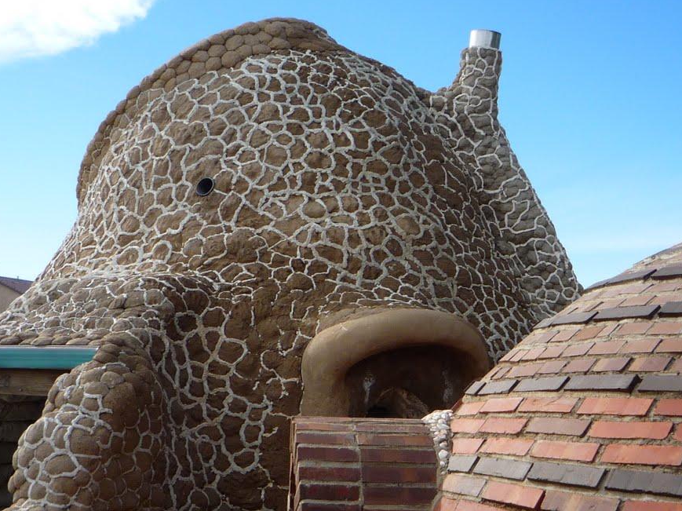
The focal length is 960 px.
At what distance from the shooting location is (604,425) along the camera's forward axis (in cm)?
214

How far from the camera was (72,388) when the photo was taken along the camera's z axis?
5813 millimetres

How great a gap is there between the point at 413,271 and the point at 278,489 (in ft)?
6.30

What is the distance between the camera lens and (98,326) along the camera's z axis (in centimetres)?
631

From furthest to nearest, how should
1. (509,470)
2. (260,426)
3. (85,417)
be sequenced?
(260,426), (85,417), (509,470)

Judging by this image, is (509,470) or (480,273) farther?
(480,273)

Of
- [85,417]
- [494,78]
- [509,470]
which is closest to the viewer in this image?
[509,470]

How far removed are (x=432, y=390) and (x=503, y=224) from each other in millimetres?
2060

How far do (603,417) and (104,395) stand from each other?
4126mm

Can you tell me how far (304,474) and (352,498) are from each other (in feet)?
0.46

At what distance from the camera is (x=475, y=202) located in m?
8.35

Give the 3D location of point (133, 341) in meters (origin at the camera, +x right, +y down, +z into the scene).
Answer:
(-1.32, 0.55, 6.15)

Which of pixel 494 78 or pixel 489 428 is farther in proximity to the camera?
pixel 494 78

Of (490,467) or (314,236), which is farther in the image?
(314,236)

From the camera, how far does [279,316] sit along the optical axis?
6.88 m

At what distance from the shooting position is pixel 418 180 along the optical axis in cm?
781

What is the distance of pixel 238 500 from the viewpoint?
21.4 feet

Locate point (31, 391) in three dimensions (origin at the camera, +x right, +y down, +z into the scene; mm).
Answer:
(-2083, 915, 6504)

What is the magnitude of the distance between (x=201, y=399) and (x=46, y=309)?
49.8 inches

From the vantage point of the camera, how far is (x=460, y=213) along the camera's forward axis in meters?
8.01

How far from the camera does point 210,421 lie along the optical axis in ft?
21.7

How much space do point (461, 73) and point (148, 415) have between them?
15.5ft

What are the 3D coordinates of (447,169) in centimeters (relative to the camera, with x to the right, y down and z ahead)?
(91, -73, 818)
